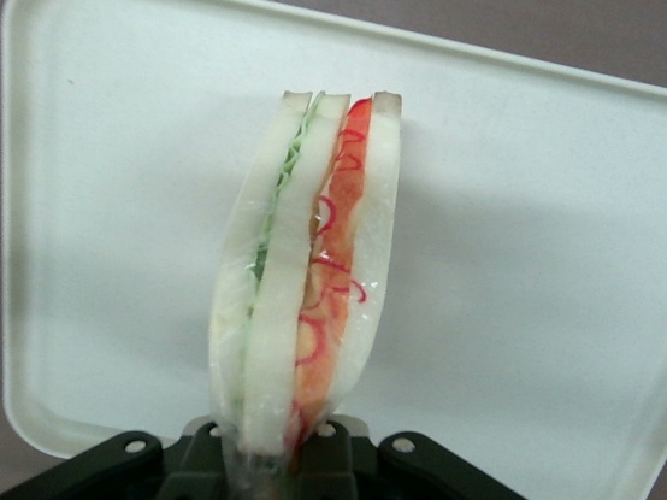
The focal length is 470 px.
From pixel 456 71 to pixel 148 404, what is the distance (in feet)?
0.820

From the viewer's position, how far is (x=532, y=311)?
10.15 inches

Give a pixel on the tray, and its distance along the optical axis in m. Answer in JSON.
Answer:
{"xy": [533, 239], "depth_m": 0.245}

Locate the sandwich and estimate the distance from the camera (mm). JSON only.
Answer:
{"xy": [305, 269], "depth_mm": 131}

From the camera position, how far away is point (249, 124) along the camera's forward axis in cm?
22.7

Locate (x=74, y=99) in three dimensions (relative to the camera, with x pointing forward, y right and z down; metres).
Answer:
(0.224, -0.128, -0.074)

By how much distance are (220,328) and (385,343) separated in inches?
6.16

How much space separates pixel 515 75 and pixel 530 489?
0.246 meters

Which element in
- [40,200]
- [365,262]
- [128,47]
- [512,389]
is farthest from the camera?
[512,389]

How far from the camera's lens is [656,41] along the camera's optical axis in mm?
218

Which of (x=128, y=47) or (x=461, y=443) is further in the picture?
(x=461, y=443)

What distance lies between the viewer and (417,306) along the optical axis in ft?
0.841

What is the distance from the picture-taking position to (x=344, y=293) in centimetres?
13.0

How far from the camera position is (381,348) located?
0.264 meters

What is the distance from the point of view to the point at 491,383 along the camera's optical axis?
0.272 meters

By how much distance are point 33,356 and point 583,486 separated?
34.1 cm

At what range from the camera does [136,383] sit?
0.891 ft

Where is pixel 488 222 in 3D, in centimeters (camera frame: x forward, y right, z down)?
(24.2, 8.0, -1.4)

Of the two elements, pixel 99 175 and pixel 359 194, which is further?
pixel 99 175
